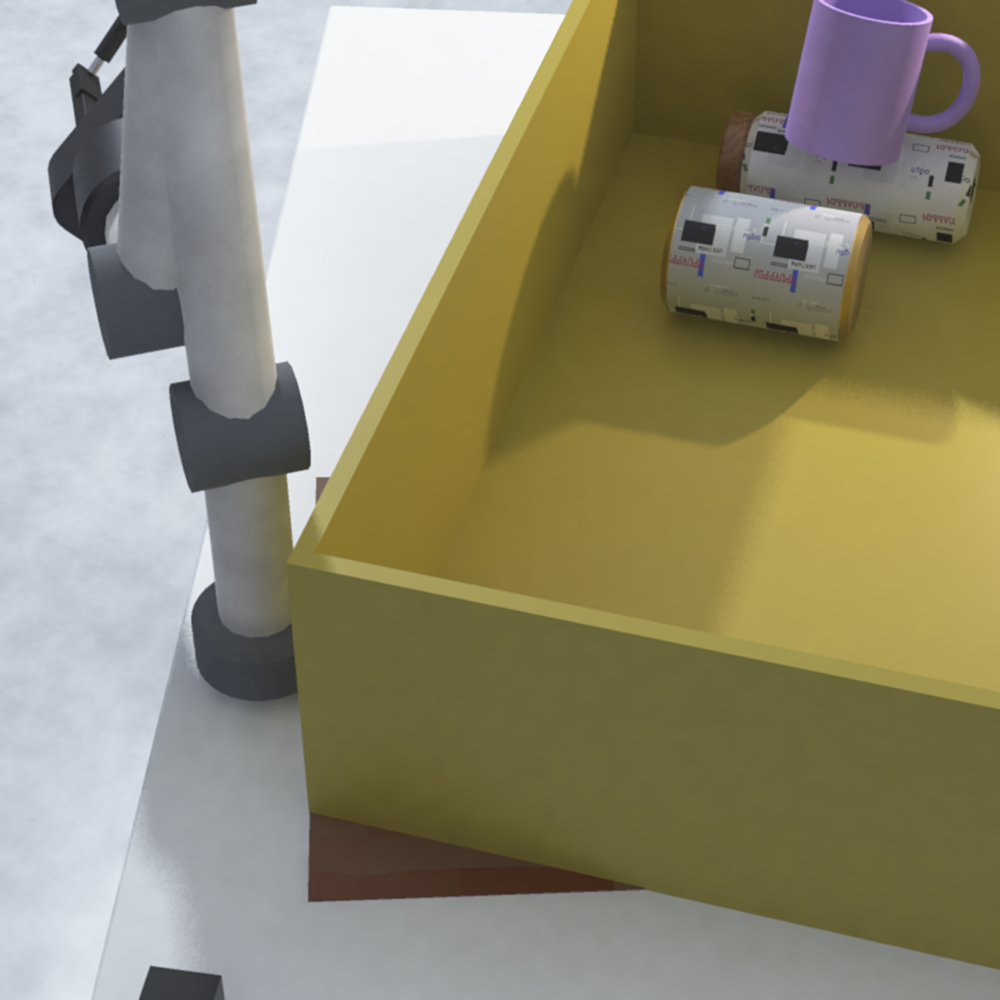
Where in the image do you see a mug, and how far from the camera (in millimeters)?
(869, 80), 1508 millimeters

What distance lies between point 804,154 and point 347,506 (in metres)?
0.49

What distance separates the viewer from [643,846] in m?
1.23

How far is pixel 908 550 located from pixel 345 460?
0.35 metres

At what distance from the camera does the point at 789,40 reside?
1617 millimetres

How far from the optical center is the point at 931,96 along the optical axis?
5.297ft

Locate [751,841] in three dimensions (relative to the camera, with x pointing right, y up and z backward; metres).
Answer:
(0.114, -0.155, -1.206)

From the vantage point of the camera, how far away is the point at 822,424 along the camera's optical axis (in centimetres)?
148.8

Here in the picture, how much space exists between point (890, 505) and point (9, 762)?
95.1 cm

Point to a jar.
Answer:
(879,193)

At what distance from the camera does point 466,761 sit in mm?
1227

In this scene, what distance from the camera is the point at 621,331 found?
61.03 inches

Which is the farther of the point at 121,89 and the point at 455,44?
the point at 455,44

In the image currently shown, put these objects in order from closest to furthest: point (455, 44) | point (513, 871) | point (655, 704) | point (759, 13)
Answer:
1. point (655, 704)
2. point (513, 871)
3. point (759, 13)
4. point (455, 44)

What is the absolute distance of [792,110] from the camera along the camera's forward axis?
1.55m

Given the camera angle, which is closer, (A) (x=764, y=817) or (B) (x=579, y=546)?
(A) (x=764, y=817)

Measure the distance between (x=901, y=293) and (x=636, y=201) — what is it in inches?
7.07

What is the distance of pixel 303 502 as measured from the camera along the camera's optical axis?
1.45m

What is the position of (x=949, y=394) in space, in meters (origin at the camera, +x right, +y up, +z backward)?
(0.255, 0.060, -1.506)
